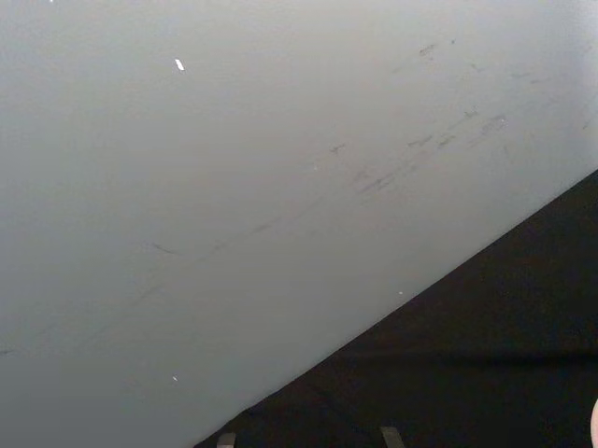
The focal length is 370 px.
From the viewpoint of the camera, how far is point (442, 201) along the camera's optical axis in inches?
17.91

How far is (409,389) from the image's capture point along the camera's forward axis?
11.56 inches

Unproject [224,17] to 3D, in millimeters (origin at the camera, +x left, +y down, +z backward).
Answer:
(73, -195, -354)

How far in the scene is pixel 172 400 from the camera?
0.361 meters

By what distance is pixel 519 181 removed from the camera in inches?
19.51

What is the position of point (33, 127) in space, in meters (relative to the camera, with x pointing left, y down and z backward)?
(0.225, -0.077, -0.307)

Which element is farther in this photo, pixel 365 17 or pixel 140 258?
pixel 365 17

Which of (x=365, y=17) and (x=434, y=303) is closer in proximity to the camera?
(x=434, y=303)

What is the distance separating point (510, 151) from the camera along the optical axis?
19.17 inches

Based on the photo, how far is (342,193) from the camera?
16.07 inches

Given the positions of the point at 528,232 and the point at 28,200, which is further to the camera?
the point at 528,232

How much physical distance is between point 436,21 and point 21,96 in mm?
437

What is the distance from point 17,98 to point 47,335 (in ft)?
0.669

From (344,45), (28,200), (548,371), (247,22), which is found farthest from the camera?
(344,45)

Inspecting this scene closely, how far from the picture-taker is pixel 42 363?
12.65 inches

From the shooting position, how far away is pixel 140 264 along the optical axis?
0.343 metres

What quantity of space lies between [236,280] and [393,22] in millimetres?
336

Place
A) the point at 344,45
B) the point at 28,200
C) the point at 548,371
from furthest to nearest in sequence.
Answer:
the point at 344,45
the point at 28,200
the point at 548,371

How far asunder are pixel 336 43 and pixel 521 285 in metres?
0.305

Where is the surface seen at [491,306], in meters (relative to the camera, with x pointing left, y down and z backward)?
(-0.172, 0.080, -0.330)

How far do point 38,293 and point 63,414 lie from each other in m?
0.114

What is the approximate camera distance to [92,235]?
32.8cm

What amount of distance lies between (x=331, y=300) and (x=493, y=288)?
16.5cm
